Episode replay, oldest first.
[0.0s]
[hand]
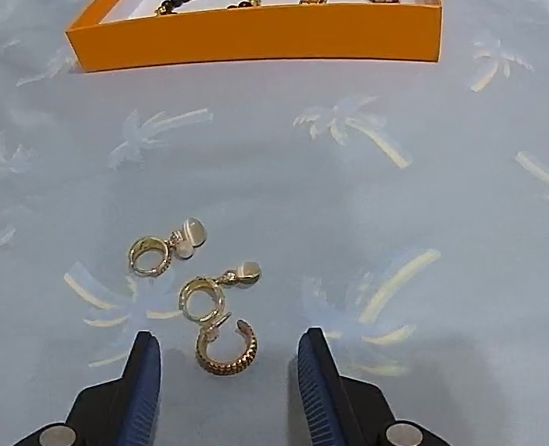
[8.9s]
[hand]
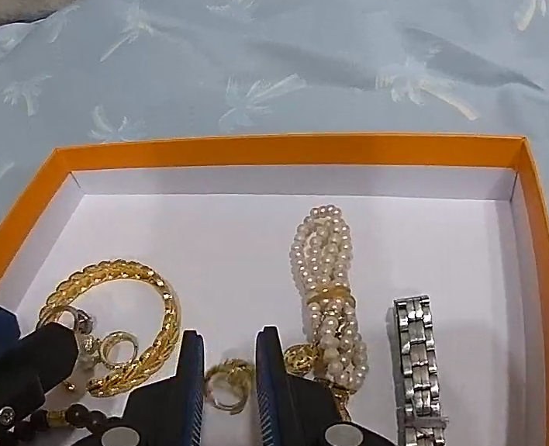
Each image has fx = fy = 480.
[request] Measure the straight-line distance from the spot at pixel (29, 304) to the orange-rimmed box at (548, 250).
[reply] about 200mm
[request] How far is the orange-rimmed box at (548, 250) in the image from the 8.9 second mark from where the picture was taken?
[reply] about 126mm
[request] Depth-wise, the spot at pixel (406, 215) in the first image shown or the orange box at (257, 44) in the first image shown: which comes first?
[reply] the spot at pixel (406, 215) in the first image shown
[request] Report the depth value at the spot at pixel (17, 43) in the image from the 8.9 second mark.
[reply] about 370mm
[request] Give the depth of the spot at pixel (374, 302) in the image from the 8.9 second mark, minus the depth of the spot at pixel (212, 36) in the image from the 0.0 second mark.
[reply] -76mm
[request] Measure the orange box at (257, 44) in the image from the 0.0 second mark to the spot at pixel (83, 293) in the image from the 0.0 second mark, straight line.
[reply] about 151mm
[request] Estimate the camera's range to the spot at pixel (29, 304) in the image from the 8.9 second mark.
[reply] about 188mm
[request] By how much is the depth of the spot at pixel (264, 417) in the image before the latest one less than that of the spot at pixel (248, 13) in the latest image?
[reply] 144mm
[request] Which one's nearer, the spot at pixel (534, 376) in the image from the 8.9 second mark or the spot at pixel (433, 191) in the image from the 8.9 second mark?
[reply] the spot at pixel (534, 376) in the image from the 8.9 second mark
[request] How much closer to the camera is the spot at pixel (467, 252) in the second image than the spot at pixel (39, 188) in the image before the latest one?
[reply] 38mm
